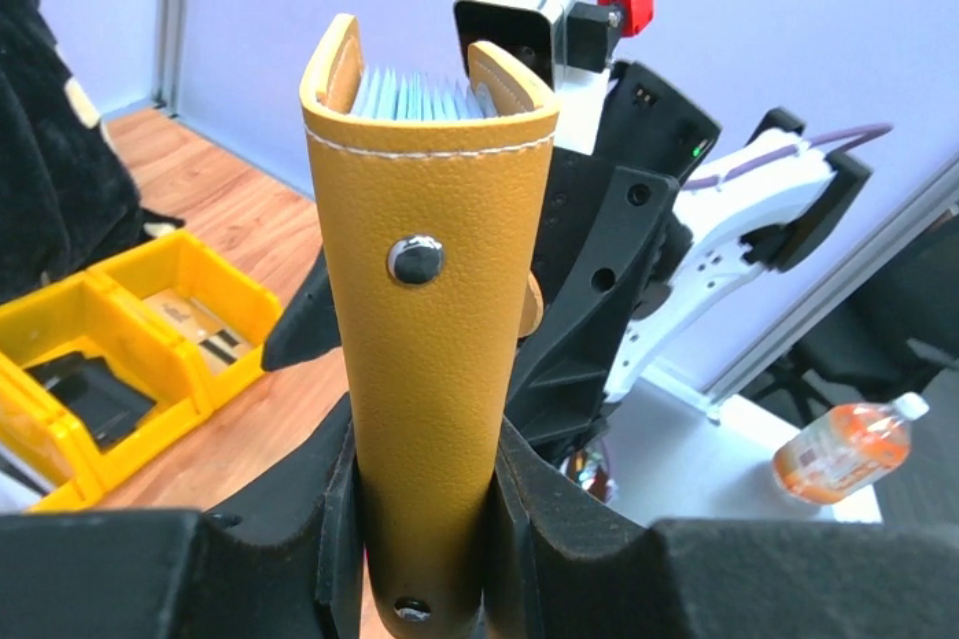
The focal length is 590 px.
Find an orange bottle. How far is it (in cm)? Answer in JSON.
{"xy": [849, 449], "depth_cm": 77.2}
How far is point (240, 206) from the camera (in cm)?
83.7
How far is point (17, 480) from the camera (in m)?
0.479
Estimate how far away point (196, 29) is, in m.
0.903
